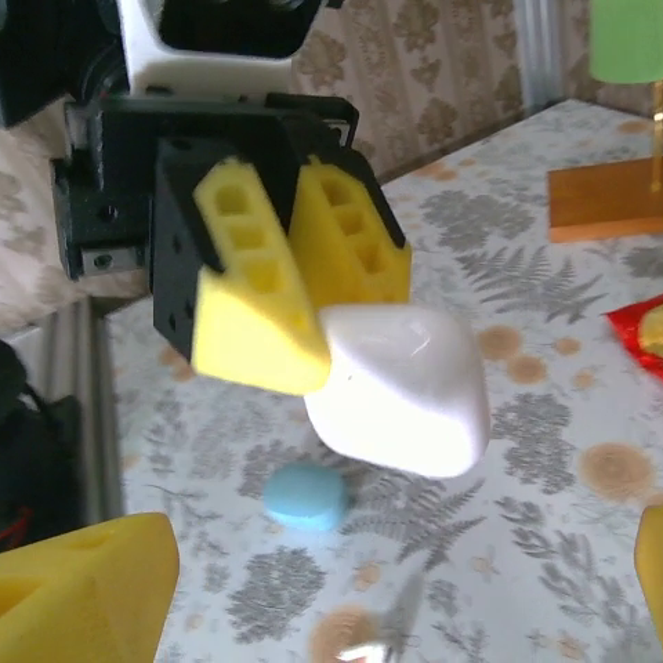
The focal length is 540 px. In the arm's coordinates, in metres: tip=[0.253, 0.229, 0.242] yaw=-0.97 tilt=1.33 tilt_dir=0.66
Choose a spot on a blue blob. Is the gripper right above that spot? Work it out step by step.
Blue blob: pixel (303, 495)
Where the gripper would land: below the picture
Gap right in the picture: about -0.112 m
Gap up in the picture: about 0.158 m
Picture right, in the arm's axes = (cos(yaw), sin(yaw)) = (cos(-0.97), sin(-0.97)) = (0.565, -0.825)
Picture up, in the arm's axes = (-sin(yaw), cos(yaw)) = (0.825, 0.565)
Move = gap right * picture right + gap up * picture up = -0.112 * (0.565, -0.825) + 0.158 * (0.825, 0.565) = (0.067, 0.182) m
Target = tip + move = (0.253, 0.229) + (0.067, 0.182) = (0.320, 0.411) m
Distance to move = sqrt(0.067^2 + 0.182^2) = 0.194 m
Lined up (within 0.02 m)? 0.194 >= 0.02, so no
